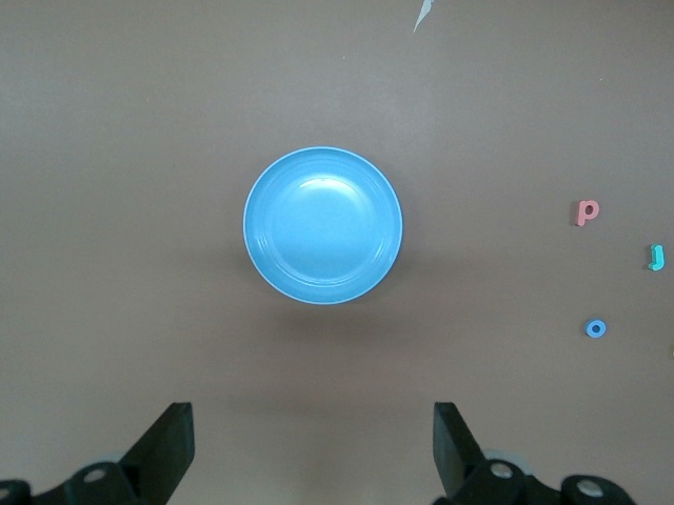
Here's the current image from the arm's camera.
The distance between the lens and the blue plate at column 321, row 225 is 20.7 inches.
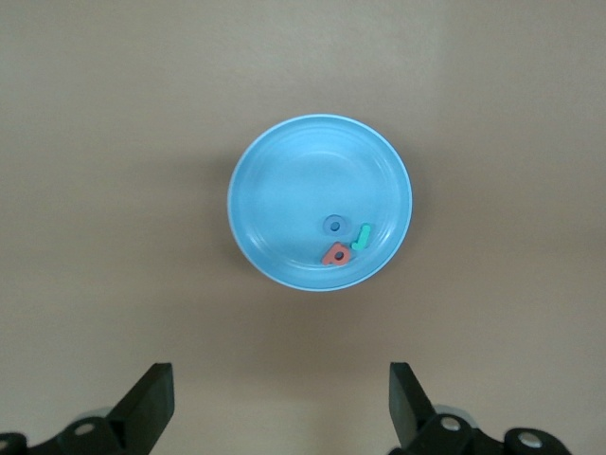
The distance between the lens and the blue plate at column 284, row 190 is 16.1 inches.
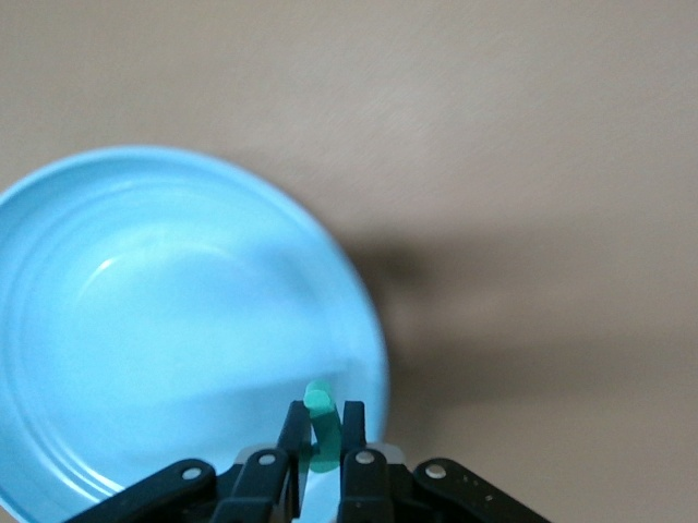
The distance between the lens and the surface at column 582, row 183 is 7.2 inches.
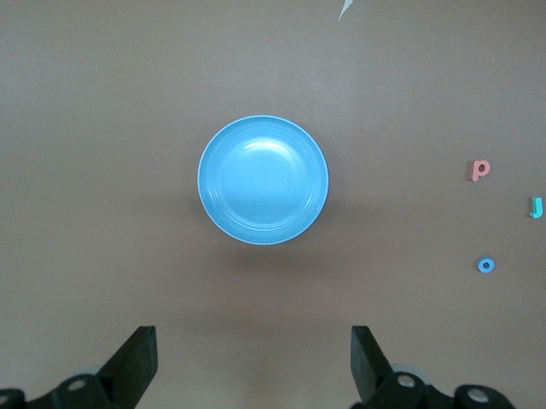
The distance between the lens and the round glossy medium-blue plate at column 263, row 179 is 20.4 inches.
